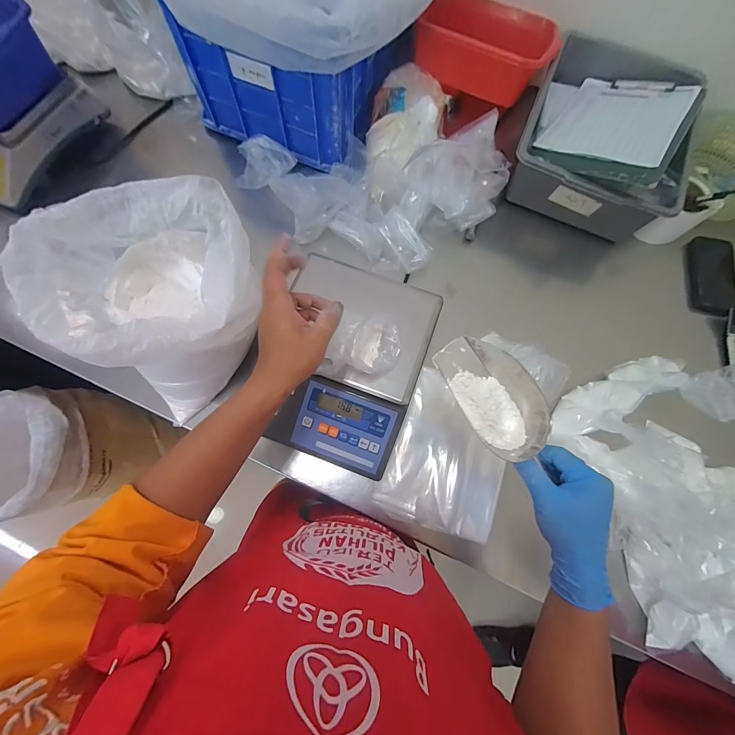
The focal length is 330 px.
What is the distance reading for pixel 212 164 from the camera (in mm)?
879

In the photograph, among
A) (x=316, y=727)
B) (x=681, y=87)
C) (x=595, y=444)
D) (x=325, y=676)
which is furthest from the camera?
(x=681, y=87)

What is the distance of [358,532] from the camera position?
0.38m

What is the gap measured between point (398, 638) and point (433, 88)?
3.133ft

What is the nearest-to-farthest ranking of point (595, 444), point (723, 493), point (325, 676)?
point (325, 676), point (723, 493), point (595, 444)

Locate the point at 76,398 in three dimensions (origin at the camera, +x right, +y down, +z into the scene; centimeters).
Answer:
(-80.2, 8.5, 92.1)

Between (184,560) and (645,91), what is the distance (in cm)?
116.7

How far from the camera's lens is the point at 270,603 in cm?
24.0

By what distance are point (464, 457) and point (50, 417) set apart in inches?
38.28

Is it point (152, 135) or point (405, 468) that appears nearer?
point (405, 468)

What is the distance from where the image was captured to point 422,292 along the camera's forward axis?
22.76 inches

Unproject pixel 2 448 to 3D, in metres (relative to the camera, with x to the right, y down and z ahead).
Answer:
(-0.910, 0.201, 0.833)

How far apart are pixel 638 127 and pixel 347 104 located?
57.7 centimetres

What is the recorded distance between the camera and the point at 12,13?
55.2 centimetres

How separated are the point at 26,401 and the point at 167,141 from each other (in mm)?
712

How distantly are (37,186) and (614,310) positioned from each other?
4.270 feet

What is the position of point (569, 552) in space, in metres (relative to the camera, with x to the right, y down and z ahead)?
(0.208, 0.191, 0.344)

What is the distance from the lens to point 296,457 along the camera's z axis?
56.8 cm

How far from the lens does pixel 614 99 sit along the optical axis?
0.73 metres

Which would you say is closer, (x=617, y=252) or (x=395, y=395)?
(x=395, y=395)

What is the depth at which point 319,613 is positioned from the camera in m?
0.25

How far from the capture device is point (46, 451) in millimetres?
801

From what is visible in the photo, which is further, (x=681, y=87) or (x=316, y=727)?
(x=681, y=87)
